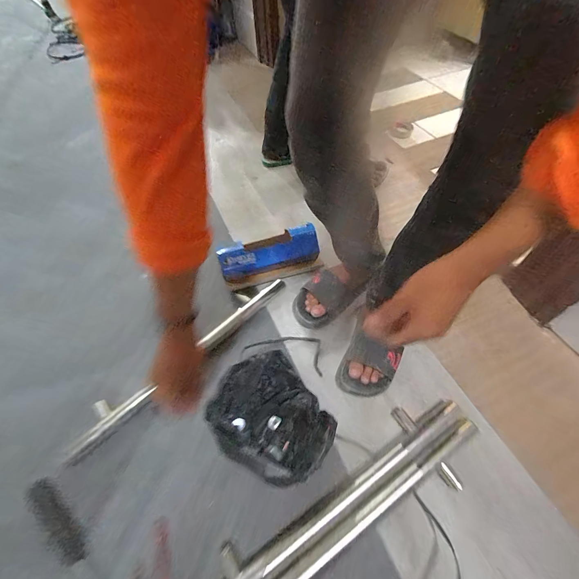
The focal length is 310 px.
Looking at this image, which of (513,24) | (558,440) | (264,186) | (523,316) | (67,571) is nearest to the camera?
(513,24)

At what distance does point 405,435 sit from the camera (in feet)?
1.989

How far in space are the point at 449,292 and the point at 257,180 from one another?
942 millimetres

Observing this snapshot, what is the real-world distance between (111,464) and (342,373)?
1.641 feet

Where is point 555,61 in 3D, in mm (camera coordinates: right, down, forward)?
(271, -232, 314)

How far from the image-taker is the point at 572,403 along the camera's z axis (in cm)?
66.8

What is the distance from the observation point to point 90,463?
595 millimetres

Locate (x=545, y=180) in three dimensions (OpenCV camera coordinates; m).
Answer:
(0.209, -0.088, 0.251)

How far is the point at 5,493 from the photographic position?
621 mm

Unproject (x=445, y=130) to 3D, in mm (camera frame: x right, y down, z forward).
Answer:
(587, -597, 1159)

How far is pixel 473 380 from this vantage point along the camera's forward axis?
0.704m

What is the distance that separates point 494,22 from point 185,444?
0.812 meters

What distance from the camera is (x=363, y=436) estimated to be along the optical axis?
61.5cm

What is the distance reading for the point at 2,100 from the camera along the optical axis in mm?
1618

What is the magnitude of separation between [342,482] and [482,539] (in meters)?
0.248

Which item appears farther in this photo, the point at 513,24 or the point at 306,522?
the point at 306,522

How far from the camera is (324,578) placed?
20.14 inches

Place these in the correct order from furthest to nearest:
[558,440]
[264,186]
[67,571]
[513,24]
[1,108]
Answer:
[1,108], [264,186], [558,440], [67,571], [513,24]

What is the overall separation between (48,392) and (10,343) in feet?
0.541

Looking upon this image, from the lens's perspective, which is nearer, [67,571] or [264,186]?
[67,571]

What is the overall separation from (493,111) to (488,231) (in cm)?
18.6

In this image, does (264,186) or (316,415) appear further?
(264,186)

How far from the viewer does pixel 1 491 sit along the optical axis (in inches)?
24.36
